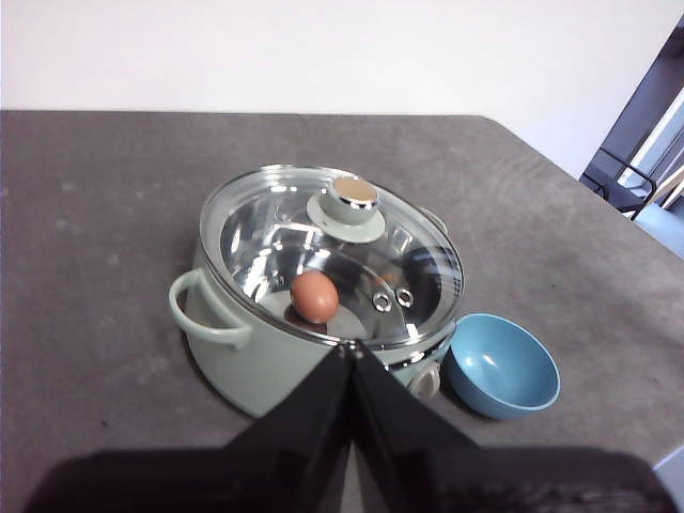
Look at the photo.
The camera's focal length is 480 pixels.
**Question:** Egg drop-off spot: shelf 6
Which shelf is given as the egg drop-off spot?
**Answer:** The egg drop-off spot is shelf 6.

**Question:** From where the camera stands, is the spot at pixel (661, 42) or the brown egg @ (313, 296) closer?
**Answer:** The brown egg @ (313, 296)

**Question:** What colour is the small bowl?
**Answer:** The small bowl is blue.

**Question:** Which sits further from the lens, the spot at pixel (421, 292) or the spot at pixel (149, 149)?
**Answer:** The spot at pixel (149, 149)

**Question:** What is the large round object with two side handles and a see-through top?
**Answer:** It is a cooking pot with a glass lid.

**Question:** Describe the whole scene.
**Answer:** A pale pot with a glass lid sits on a dark grey tabletop, with an egg visible through the lid. A small blue bowl lies tilted beside the pot. Dark gripper fingers reach in from the bottom of the view, and a pale surface is behind the table.

